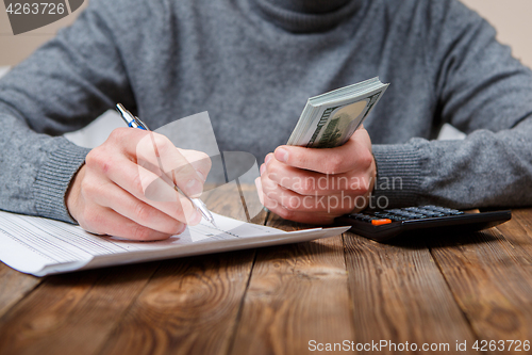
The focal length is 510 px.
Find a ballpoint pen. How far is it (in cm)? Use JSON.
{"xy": [143, 126], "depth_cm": 48.0}
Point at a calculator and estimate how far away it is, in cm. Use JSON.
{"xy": [419, 222], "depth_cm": 42.9}
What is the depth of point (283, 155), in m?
0.466
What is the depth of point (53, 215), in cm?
51.3
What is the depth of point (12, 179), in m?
0.540
